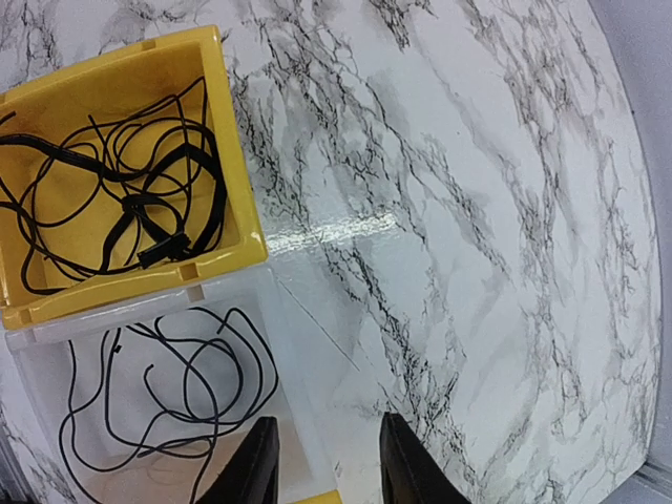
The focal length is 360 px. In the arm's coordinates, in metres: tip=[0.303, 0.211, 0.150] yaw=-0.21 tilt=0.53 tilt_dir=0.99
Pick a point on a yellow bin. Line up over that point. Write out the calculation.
Yellow bin: at (118, 83)
Where the gripper would land: (285, 336)
Gap right in the picture ≈ -0.096 m
Gap up in the picture ≈ 0.143 m
Picture right, in the arm's axes = (cos(yaw), sin(yaw)) = (cos(-0.21), sin(-0.21)) = (0.978, -0.208)
Picture up, in the arm's axes = (-sin(yaw), cos(yaw)) = (0.208, 0.978)
Move = gap right × picture right + gap up × picture up = -0.096 × (0.978, -0.208) + 0.143 × (0.208, 0.978) = (-0.064, 0.160) m
Goal = tip + move = (0.303, 0.211) + (-0.064, 0.160) = (0.239, 0.371) m
Length of the move = √((-0.064)² + 0.160²) = 0.172 m
Already lined up (within 0.02 m)? 0.172 ≥ 0.02, so no
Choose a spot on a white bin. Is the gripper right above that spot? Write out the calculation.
White bin: at (154, 478)
Where the gripper would land: (285, 336)
Gap right in the picture ≈ -0.086 m
Gap up in the picture ≈ -0.079 m
Picture right, in the arm's axes = (cos(yaw), sin(yaw)) = (cos(-0.21), sin(-0.21)) = (0.978, -0.208)
Picture up, in the arm's axes = (-sin(yaw), cos(yaw)) = (0.208, 0.978)
Move = gap right × picture right + gap up × picture up = -0.086 × (0.978, -0.208) + (-0.079) × (0.208, 0.978) = (-0.101, -0.059) m
Goal = tip + move = (0.303, 0.211) + (-0.101, -0.059) = (0.202, 0.152) m
Length of the move = √((-0.101)² + (-0.059)²) = 0.117 m
Lined up (within 0.02 m)? 0.117 ≥ 0.02, so no
